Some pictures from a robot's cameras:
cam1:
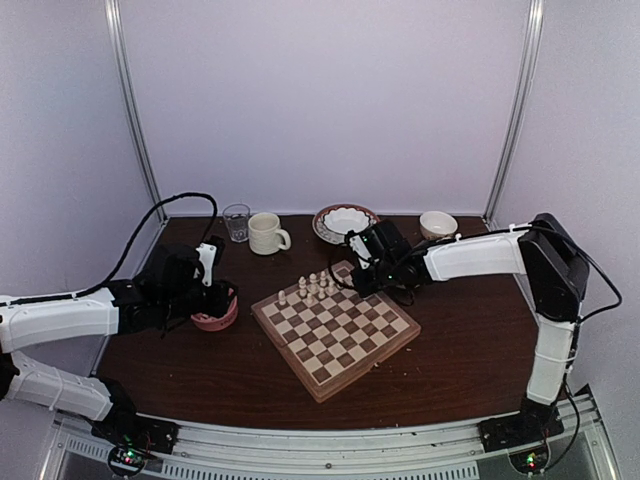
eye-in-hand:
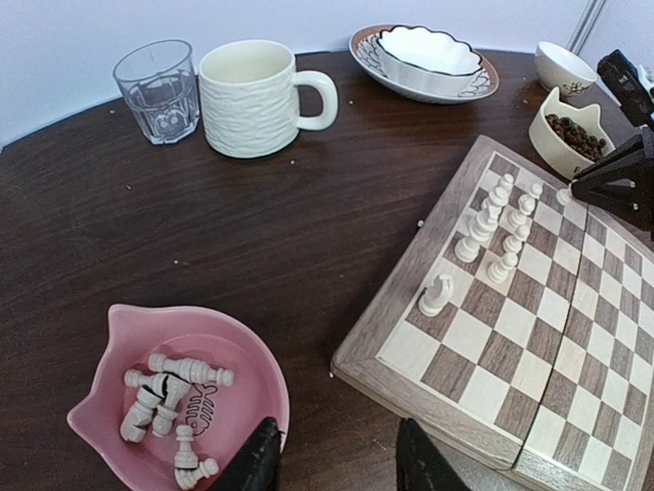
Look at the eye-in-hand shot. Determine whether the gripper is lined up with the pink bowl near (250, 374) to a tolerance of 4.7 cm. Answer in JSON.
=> {"result": false}
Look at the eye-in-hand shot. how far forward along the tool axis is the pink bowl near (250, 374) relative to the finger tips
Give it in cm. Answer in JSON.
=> {"result_cm": 9.5}
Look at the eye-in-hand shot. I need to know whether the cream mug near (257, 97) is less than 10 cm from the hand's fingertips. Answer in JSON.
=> {"result": false}
